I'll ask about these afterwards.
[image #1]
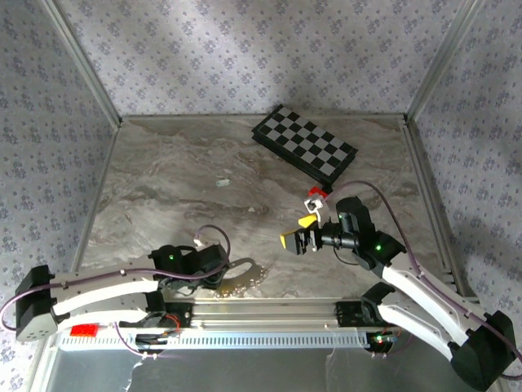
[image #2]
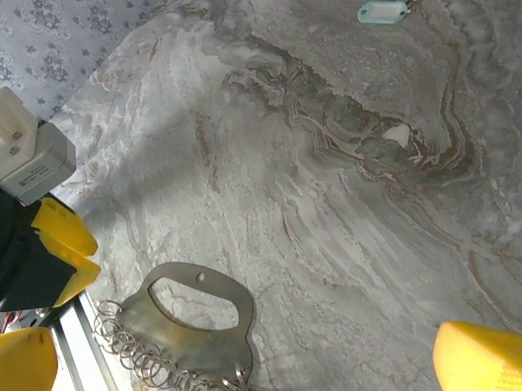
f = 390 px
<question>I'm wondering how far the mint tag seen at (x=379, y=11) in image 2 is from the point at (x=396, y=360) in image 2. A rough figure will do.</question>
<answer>31 cm</answer>
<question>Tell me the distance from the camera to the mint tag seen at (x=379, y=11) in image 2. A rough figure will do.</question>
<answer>37 cm</answer>
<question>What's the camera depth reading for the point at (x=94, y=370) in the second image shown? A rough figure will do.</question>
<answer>33 cm</answer>
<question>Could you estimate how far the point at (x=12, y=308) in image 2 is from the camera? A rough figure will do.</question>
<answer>25 cm</answer>
